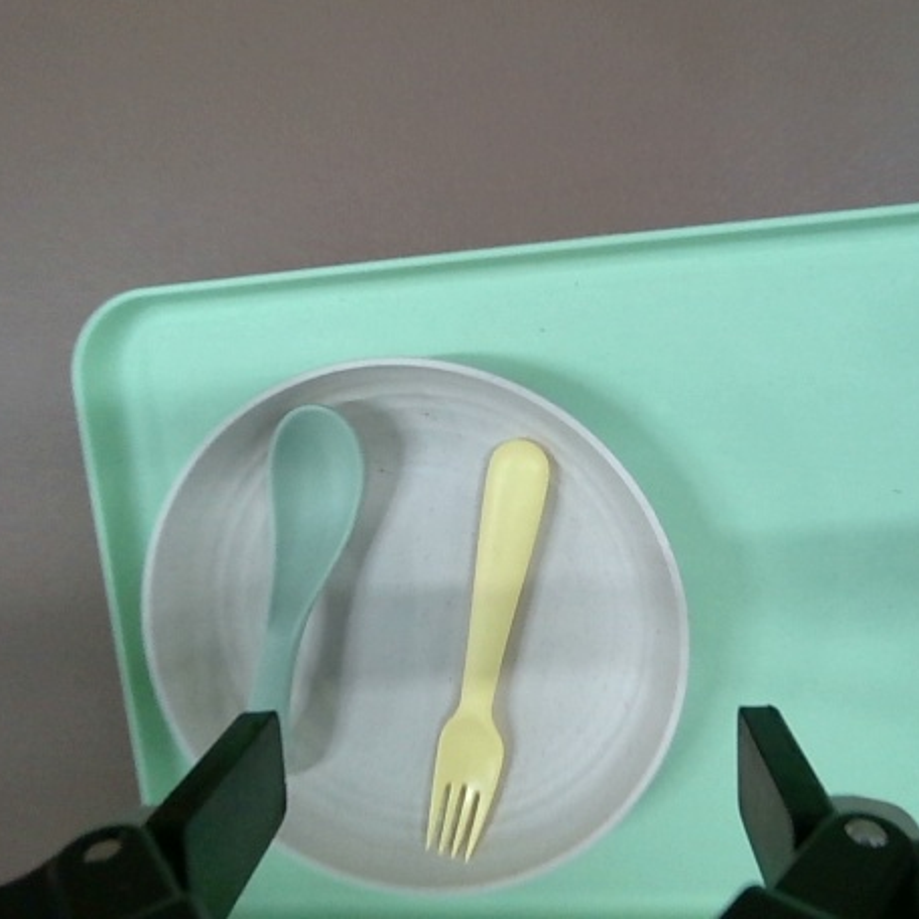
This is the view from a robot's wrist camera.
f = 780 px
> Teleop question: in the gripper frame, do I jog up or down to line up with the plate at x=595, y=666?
down
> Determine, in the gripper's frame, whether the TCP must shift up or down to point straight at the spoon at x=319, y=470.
up
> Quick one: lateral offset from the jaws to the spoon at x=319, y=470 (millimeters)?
76 millimeters left
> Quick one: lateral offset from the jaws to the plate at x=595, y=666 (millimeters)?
24 millimeters right
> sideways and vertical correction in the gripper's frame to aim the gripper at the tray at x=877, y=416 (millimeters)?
122 millimeters right, then 55 millimeters up
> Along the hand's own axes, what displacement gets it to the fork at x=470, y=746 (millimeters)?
23 millimeters left, then 72 millimeters down, then 124 millimeters forward
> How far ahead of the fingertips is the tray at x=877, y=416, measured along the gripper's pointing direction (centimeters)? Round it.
around 11 centimeters
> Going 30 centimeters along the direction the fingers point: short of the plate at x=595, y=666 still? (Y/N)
N
